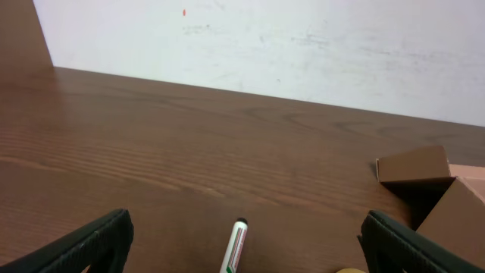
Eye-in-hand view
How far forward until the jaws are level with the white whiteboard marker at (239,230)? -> The along-axis distance from the fingertips to the white whiteboard marker at (239,230) works out to 5in.
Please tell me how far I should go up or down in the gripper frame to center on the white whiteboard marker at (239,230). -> The up/down offset of the white whiteboard marker at (239,230) from the tool axis, in the end effector's frame, is 5in down.
